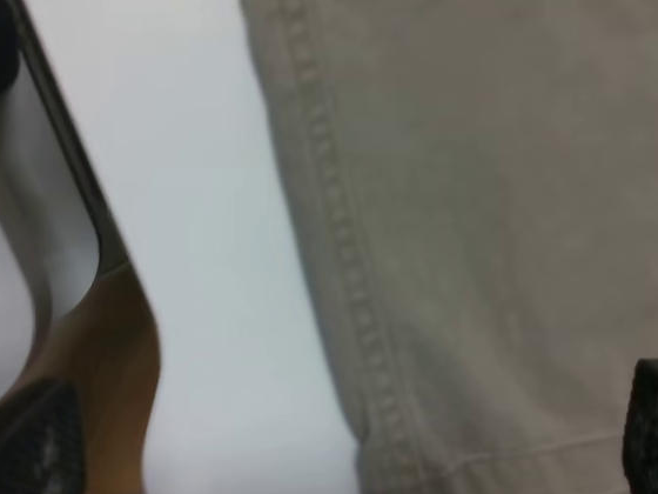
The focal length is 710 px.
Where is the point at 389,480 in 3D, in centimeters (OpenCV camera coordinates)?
(1.9, 7.3, 22.7)

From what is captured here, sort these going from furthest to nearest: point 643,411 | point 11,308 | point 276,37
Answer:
point 11,308 → point 276,37 → point 643,411

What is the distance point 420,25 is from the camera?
0.210 meters

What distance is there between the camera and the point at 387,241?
0.217 meters

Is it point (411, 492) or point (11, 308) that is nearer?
point (411, 492)

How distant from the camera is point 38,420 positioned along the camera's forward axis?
0.320ft

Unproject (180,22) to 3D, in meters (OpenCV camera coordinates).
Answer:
(-0.043, -0.064, 0.206)

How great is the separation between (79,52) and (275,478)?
0.145 meters

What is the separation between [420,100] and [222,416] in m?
0.117

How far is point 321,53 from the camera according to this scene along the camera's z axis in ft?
0.679

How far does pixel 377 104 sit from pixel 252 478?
0.127m

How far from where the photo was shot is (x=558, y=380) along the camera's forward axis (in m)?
0.233

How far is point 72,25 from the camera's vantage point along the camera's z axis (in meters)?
0.203

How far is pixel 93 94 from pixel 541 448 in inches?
6.97

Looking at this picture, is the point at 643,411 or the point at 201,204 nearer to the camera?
the point at 643,411

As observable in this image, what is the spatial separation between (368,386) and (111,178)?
0.100m

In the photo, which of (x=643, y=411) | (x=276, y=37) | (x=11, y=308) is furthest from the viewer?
(x=11, y=308)

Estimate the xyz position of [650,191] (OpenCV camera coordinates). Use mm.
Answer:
(101, -18, 225)

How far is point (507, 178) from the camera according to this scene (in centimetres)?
22.1

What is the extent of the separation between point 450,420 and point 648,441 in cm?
12.1

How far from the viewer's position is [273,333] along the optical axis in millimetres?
226

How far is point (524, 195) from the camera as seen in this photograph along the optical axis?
22.2 centimetres
